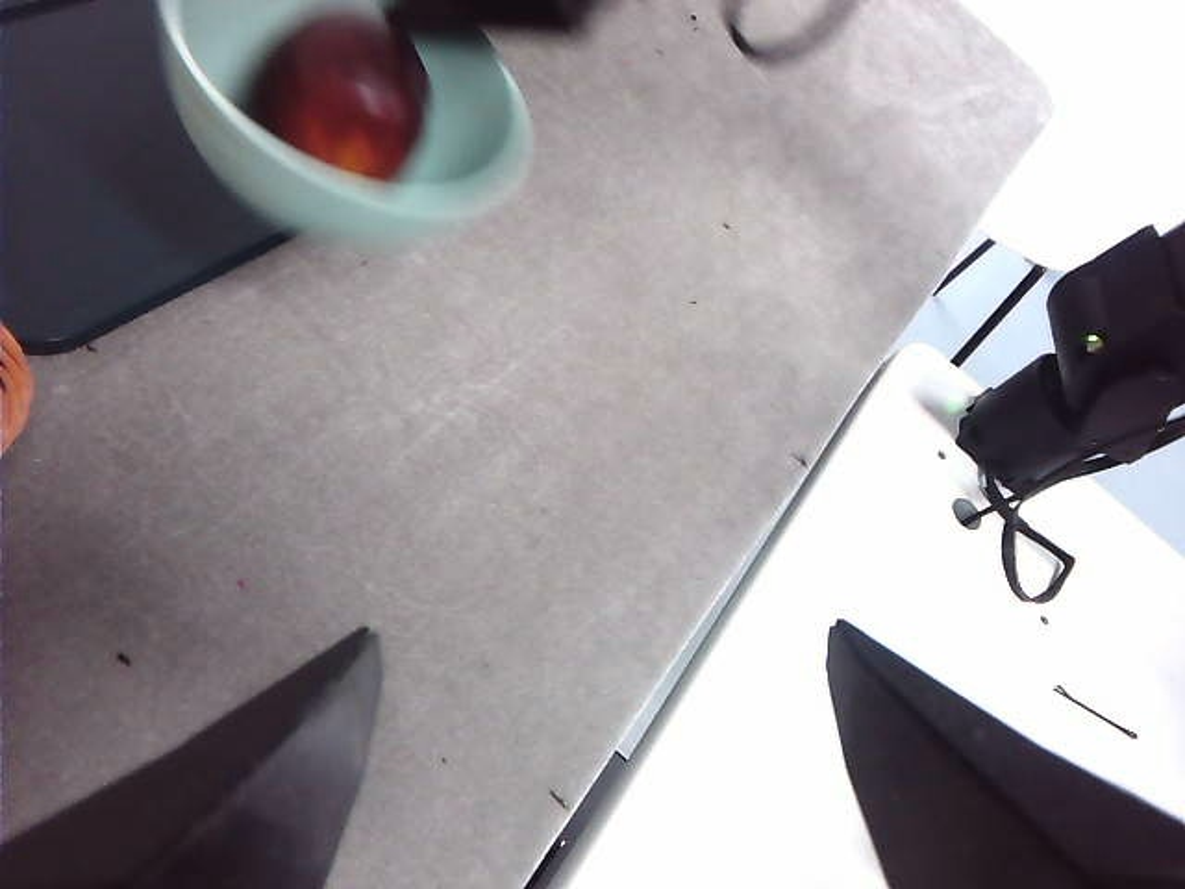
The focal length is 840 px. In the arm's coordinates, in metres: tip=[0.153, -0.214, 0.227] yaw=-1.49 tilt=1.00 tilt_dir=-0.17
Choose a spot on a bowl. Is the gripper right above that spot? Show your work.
Bowl: pixel (278, 178)
Going straight down, the gripper lands at: (391, 859)
Gap right in the image ≈ -0.077 m
Gap up in the image ≈ 0.180 m
Image right, in the arm's axes = (cos(yaw), sin(yaw)) = (cos(-1.49), sin(-1.49)) = (0.081, -0.997)
Image up, in the arm's axes = (-sin(yaw), cos(yaw)) = (0.997, 0.081)
Move = gap right * image right + gap up * image up = -0.077 * (0.081, -0.997) + 0.180 * (0.997, 0.081) = (0.173, 0.091) m
New position = tip + move = (0.153, -0.214) + (0.173, 0.091) = (0.326, -0.123) m
Length of the move = sqrt(0.173^2 + 0.091^2) = 0.195 m
Lined up (within 0.02 m)? 0.195 >= 0.02, so no
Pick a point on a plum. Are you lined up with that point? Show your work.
Plum: pixel (343, 97)
Going straight down, the gripper lands at: (391, 859)
Gap right in the image ≈ -0.064 m
Gap up in the image ≈ 0.214 m
Image right, in the arm's axes = (cos(yaw), sin(yaw)) = (cos(-1.49), sin(-1.49)) = (0.081, -0.997)
Image up, in the arm's axes = (-sin(yaw), cos(yaw)) = (0.997, 0.081)
Move = gap right * image right + gap up * image up = -0.064 * (0.081, -0.997) + 0.214 * (0.997, 0.081) = (0.208, 0.081) m
New position = tip + move = (0.153, -0.214) + (0.208, 0.081) = (0.361, -0.133) m
Length of the move = sqrt(0.208^2 + 0.081^2) = 0.223 m
Lined up (within 0.02 m)? 0.223 >= 0.02, so no
